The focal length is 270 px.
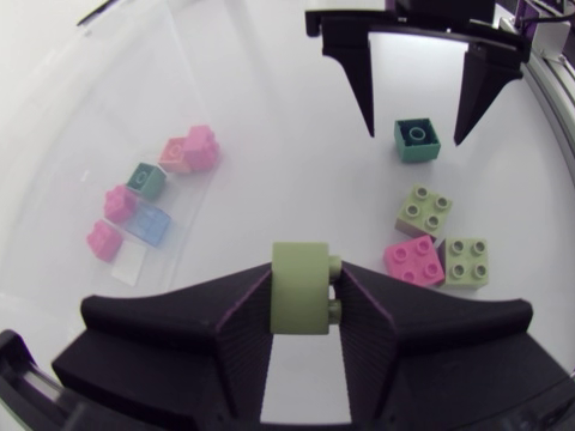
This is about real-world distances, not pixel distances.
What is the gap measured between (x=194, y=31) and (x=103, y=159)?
357 mm

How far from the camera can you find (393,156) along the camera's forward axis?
0.213 meters

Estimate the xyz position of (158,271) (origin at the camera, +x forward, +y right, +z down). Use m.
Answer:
(0.218, -0.114, 0.050)

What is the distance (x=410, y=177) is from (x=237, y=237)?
14.7cm

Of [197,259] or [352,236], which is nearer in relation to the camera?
[352,236]

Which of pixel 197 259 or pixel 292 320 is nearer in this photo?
pixel 292 320

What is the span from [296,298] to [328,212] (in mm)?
123

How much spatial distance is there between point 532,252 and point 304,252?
18.9cm

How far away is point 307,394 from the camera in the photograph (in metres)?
0.150

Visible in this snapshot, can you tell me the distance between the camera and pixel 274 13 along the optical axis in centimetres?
41.2

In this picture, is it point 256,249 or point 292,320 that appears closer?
point 292,320

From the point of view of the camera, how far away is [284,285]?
0.302ft

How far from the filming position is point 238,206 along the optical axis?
0.748 ft

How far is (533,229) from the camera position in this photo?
0.151 meters

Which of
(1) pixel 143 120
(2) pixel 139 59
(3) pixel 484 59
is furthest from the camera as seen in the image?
(2) pixel 139 59

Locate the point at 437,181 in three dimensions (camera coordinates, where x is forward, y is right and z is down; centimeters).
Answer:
(19.3, 12.0, -2.6)

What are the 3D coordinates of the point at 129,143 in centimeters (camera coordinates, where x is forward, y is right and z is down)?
(32.1, -22.0, -9.5)

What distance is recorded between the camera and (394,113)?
0.234 m

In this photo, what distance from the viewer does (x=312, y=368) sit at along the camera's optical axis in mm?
158

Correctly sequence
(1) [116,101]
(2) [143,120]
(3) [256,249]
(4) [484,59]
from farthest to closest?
(1) [116,101]
(2) [143,120]
(3) [256,249]
(4) [484,59]

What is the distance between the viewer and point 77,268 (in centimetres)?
24.7

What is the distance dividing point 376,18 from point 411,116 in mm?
121

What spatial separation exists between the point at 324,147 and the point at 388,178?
0.212ft
